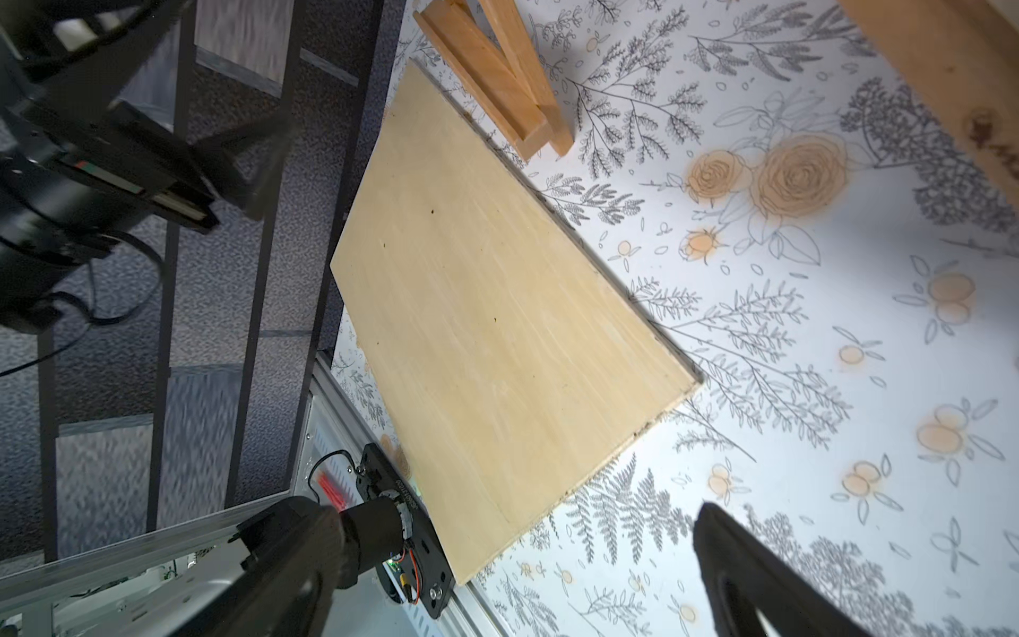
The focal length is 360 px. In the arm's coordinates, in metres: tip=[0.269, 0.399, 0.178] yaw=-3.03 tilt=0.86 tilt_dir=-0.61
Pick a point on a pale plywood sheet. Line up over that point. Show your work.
Pale plywood sheet: pixel (525, 372)
Going straight down, the gripper lands at: (693, 423)
Error right in the picture: about -0.126 m
Error up in the picture: about 0.022 m
Picture right, in the arm's axes = (cos(yaw), sin(yaw)) = (cos(-3.03), sin(-3.03)) = (-0.994, -0.111)
Picture up, in the arm's axes = (-sin(yaw), cos(yaw)) = (0.111, -0.994)
Move = error right * picture right + error up * picture up = -0.126 * (-0.994, -0.111) + 0.022 * (0.111, -0.994) = (0.128, -0.008) m
Target = tip + move = (0.269, 0.399) + (0.128, -0.008) = (0.397, 0.391) m
Distance to move = sqrt(0.128^2 + (-0.008)^2) = 0.128 m
Lined up to begin with (within 0.02 m)? 0.128 >= 0.02, so no
